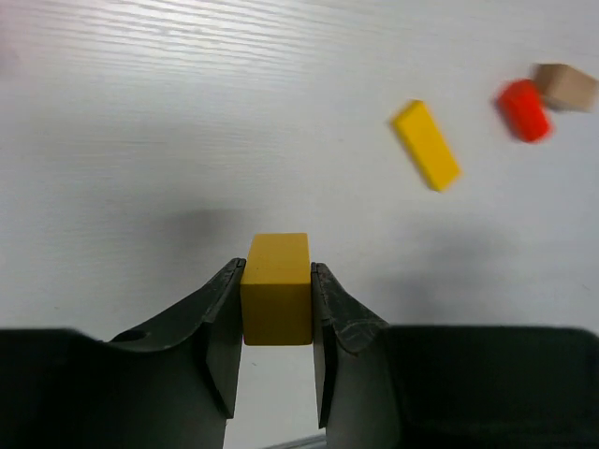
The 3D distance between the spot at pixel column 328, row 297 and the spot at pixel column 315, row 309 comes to 0.3 inches.
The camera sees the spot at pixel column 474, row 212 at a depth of 13.6 inches.
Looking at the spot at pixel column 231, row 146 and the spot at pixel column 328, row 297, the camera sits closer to the spot at pixel column 328, row 297.
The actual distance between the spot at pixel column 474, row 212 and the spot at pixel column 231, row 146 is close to 9.4 inches.
